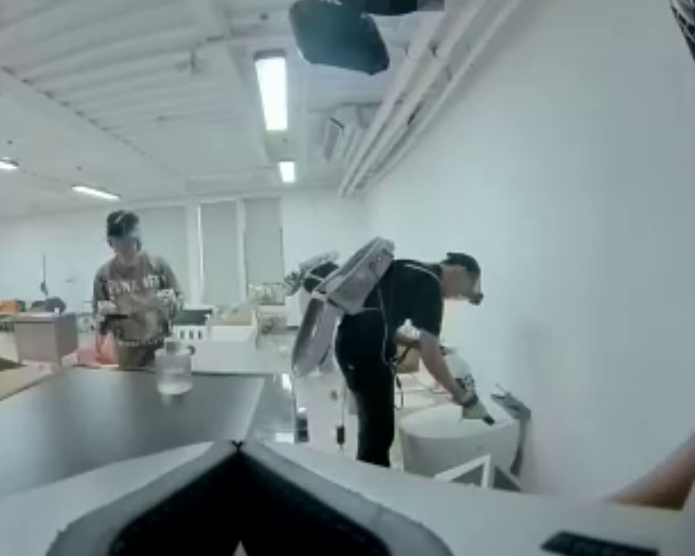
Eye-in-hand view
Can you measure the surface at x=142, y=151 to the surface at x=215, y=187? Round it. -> Looks like 45in.
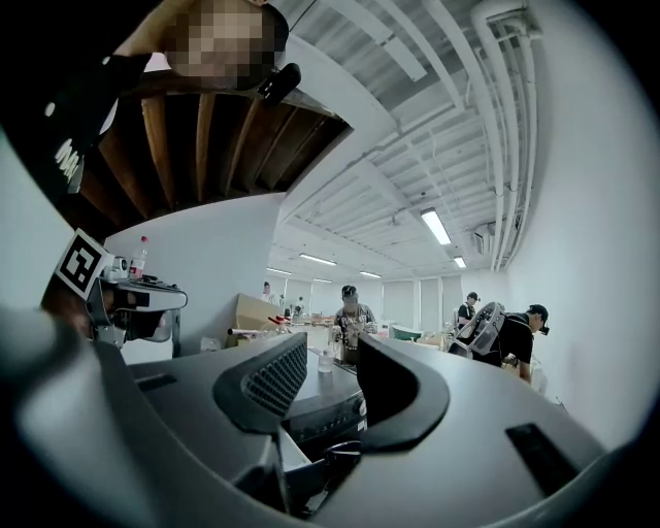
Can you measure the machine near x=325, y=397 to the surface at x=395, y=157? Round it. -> Looks like 77in.
